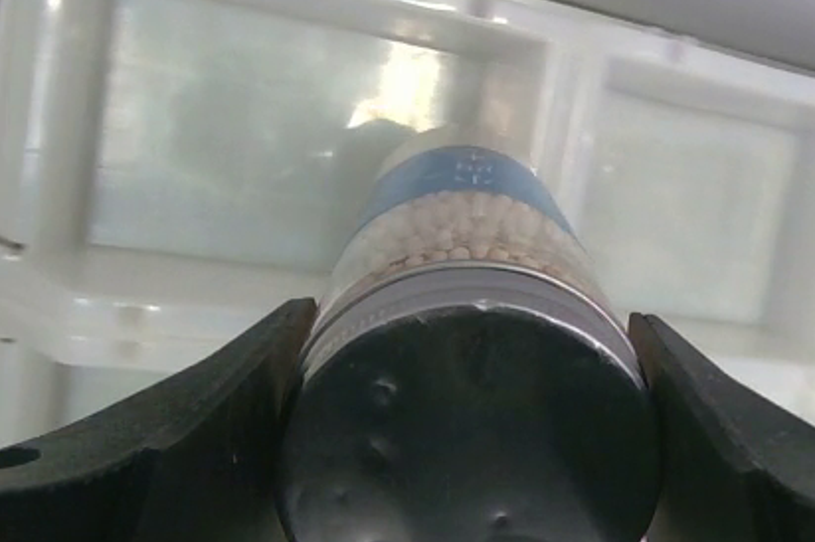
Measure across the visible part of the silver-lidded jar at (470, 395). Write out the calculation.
True size ≈ 5.3 cm
Endpoints: (312, 336), (657, 465)
Apparent size = √((657 - 312)² + (465 - 336)²) = 368 px
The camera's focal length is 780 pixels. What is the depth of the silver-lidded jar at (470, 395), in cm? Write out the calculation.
Depth = focal length × true size / apparent size = 780 × 5.3 / 368 = 11.2 cm
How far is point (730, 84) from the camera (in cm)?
27.9
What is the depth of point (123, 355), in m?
0.23
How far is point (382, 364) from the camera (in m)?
0.10
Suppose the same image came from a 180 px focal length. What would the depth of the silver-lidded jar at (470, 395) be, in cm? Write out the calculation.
Depth = focal length × true size / apparent size = 180 × 5.3 / 368 = 2.6 cm
